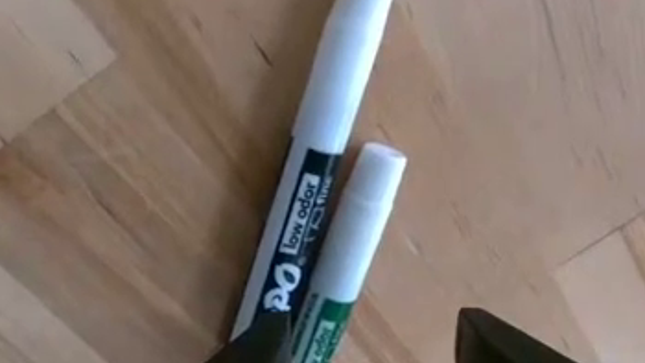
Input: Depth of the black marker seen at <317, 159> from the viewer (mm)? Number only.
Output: 109
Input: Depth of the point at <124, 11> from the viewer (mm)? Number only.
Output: 103
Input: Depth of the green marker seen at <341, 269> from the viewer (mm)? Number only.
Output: 117
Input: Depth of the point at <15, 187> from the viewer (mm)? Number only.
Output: 110
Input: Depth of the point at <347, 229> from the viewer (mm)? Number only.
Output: 116
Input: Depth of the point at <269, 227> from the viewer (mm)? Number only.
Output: 115
